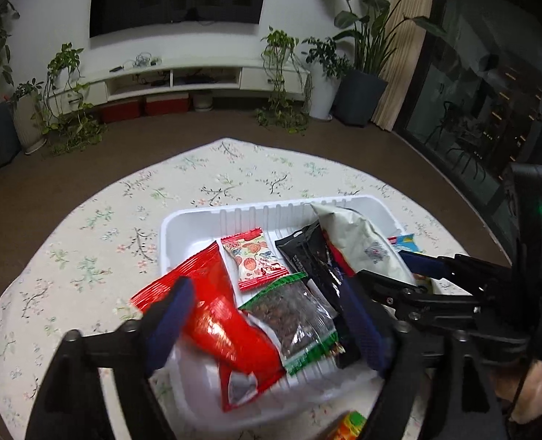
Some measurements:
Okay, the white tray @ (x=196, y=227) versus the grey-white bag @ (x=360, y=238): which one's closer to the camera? Of the two, the white tray @ (x=196, y=227) and the grey-white bag @ (x=360, y=238), the one nearest the camera is the grey-white bag.
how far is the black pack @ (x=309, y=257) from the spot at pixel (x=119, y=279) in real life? The estimated distance from the black pack @ (x=309, y=257) to the spot at pixel (x=119, y=279) is 19.6 centimeters.
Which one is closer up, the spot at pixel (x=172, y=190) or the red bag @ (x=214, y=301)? In the depth comparison of the spot at pixel (x=172, y=190) and the red bag @ (x=214, y=301), the closer one is the red bag @ (x=214, y=301).
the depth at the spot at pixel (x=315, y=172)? In this image, the depth of the spot at pixel (x=315, y=172) is roughly 38.5 centimeters.
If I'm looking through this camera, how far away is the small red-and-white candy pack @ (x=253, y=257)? From the lens, the small red-and-white candy pack @ (x=253, y=257) is about 22.5 centimeters away.
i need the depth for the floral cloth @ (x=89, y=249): By my estimate, the floral cloth @ (x=89, y=249) is 19.9 centimeters from the camera.
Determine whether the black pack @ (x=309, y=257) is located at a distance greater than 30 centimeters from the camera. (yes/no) no
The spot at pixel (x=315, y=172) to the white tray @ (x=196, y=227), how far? Straight-line distance, the spot at pixel (x=315, y=172) to the white tray @ (x=196, y=227): 23.6 centimeters.
